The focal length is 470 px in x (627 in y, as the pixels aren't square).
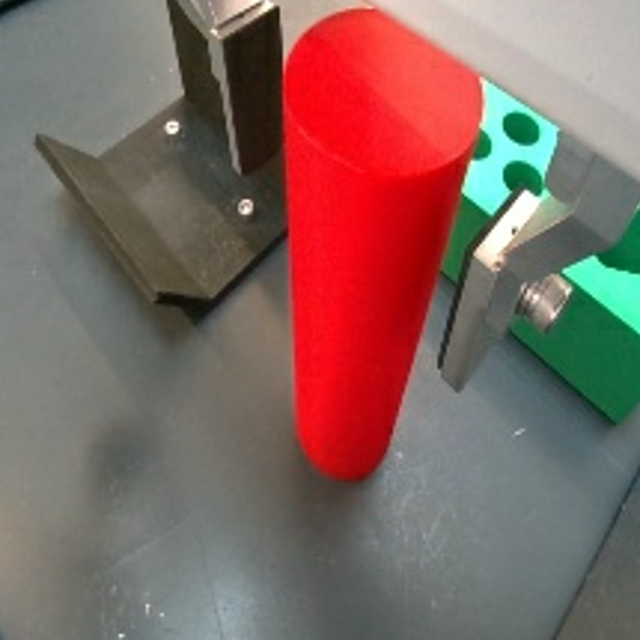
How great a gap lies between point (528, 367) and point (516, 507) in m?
0.06

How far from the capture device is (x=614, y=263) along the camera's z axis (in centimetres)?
26.9

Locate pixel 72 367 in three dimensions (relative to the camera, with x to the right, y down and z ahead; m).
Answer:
(-0.132, 0.019, 0.248)

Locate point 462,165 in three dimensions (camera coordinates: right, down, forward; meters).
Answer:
(0.034, -0.027, 0.109)

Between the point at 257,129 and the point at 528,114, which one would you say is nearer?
the point at 257,129

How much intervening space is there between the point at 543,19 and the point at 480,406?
0.20 metres

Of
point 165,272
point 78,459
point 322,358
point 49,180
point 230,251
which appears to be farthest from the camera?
point 49,180

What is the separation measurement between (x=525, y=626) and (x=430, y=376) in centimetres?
9.8

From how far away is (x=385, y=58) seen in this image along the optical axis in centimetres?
11.8

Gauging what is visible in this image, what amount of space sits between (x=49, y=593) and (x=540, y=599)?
218 millimetres

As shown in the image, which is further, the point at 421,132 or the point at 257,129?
the point at 257,129

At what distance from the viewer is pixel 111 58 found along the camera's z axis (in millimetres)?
359

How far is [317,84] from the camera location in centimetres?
11.3

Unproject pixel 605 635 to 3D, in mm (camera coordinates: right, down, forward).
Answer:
(114, 94, 180)

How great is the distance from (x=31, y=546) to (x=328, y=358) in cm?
15.9

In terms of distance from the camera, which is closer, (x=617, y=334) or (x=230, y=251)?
(x=617, y=334)

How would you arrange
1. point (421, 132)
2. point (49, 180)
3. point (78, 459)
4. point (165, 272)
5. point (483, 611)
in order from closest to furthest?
1. point (421, 132)
2. point (483, 611)
3. point (78, 459)
4. point (165, 272)
5. point (49, 180)

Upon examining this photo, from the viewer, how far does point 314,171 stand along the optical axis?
0.11 m

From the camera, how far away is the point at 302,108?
10.9 cm

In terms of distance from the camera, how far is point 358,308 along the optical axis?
0.13 meters

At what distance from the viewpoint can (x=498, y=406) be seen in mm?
243

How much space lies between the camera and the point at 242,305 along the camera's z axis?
0.875ft

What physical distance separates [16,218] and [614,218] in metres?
0.32
